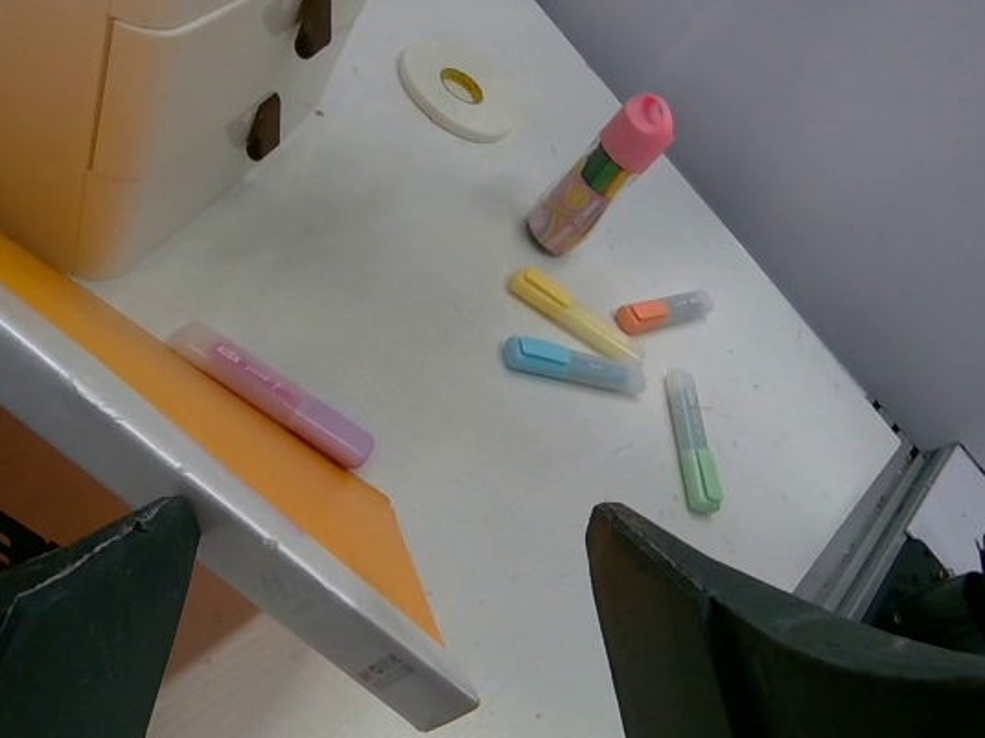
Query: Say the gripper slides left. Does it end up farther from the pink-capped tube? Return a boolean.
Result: true
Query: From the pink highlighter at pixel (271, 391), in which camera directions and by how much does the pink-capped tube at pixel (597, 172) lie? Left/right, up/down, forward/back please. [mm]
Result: right: 205 mm, up: 163 mm, forward: 129 mm
